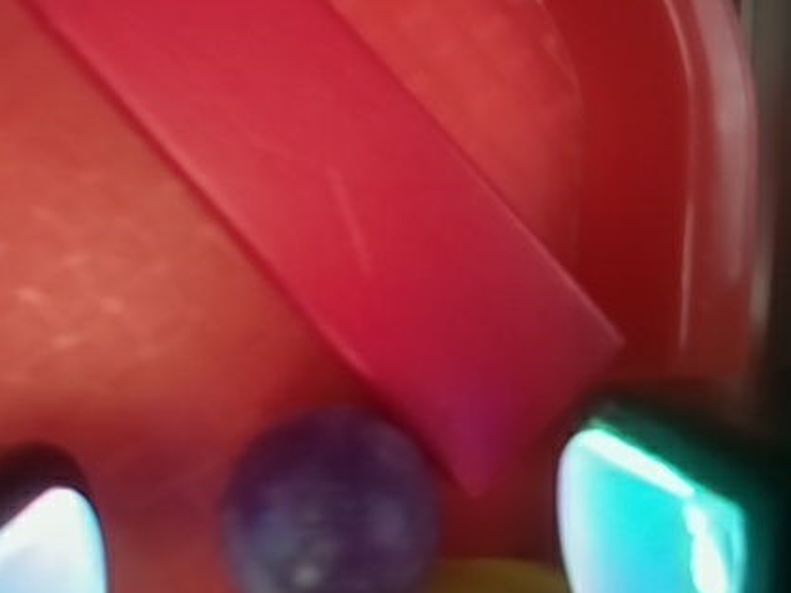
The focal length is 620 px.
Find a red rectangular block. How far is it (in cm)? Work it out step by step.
Location: (247, 80)
Opposite edges: (230, 225), (395, 79)
Size in the image = sqrt((395 - 230)^2 + (225 - 79)^2) = 220 px
True size: about 2.8 cm
Distance = focal length * true size / size in the image = 620 * 2.8 / 220 = 7.9 cm
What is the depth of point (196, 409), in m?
0.085
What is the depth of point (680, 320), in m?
0.078
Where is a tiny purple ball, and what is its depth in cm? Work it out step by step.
Location: (330, 518)
Opposite edges: (223, 522), (439, 522)
Size in the image = 439 - 223 = 216 px
True size: about 2.4 cm
Distance = focal length * true size / size in the image = 620 * 2.4 / 216 = 6.9 cm
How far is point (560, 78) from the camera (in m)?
0.095
